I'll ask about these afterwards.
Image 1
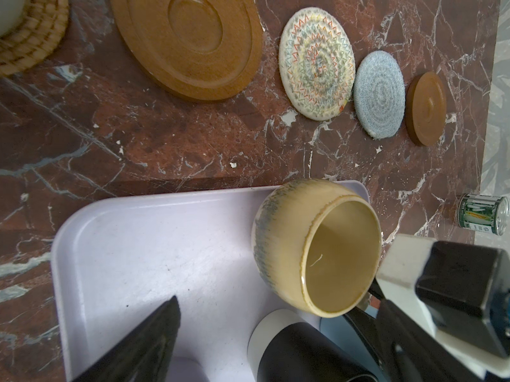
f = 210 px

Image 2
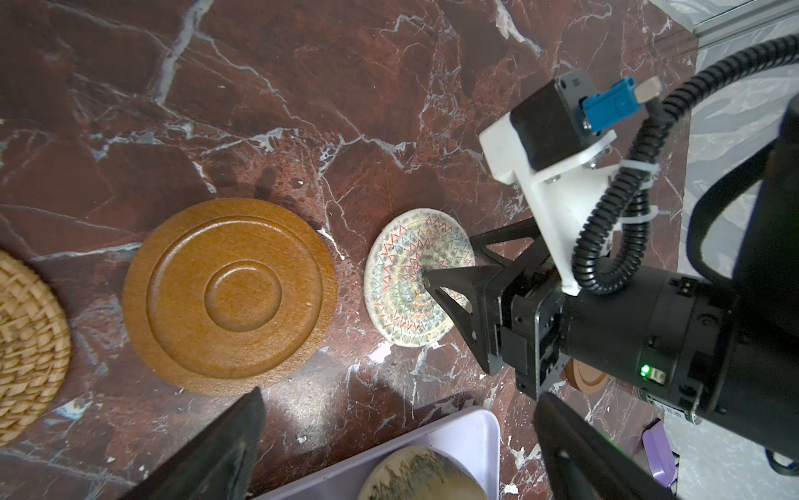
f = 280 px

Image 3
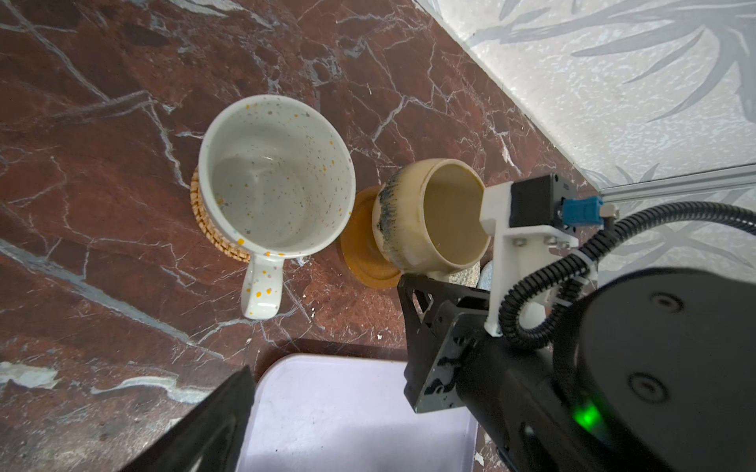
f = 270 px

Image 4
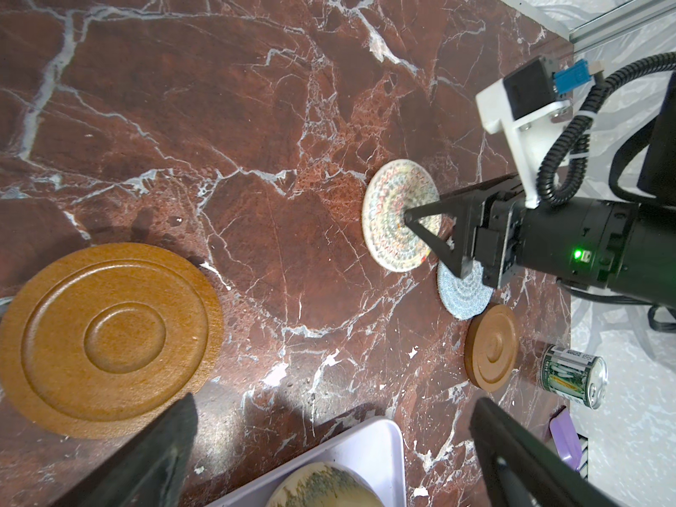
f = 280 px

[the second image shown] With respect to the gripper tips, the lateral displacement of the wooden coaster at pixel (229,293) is 9.9 centimetres to the left.
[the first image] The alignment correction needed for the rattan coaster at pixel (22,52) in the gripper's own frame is 14.8 centimetres to the left and 9.9 centimetres up.
